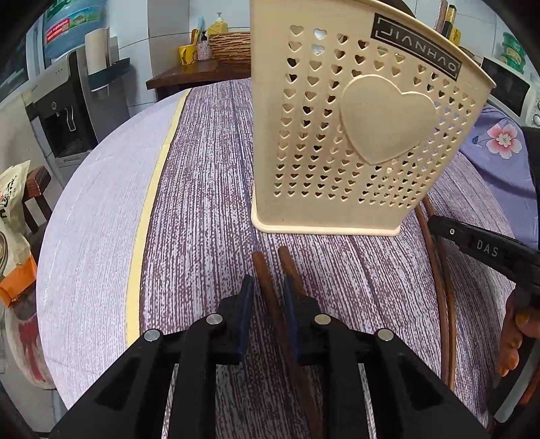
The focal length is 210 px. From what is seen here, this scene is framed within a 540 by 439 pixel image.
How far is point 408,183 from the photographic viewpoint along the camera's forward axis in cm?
11.4

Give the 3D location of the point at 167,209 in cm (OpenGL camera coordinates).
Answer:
(-8.7, 1.5, -16.2)

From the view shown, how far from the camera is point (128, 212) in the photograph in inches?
6.20

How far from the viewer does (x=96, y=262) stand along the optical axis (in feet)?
0.412

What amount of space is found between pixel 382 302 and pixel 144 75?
0.982m

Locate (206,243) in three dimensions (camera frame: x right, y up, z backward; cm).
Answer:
(-4.6, -1.2, -14.6)

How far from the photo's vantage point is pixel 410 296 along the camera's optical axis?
127 mm

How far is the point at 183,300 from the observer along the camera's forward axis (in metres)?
0.120

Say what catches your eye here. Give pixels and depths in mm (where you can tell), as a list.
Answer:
- cream plastic utensil holder (355, 135): 88 mm
- yellow cup (187, 54)
- water dispenser (63, 111)
- yellow strip (142, 236): 144 mm

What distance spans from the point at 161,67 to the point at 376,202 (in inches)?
37.61

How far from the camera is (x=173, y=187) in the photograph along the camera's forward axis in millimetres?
179

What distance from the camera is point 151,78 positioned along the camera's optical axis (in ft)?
1.791

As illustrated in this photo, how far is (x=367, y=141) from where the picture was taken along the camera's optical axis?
0.295 ft

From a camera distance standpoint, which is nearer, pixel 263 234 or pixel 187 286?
pixel 187 286

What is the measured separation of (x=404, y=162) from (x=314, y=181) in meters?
0.060

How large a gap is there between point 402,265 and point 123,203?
0.257 m

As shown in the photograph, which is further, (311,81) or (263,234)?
(263,234)

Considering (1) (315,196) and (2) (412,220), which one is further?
(2) (412,220)
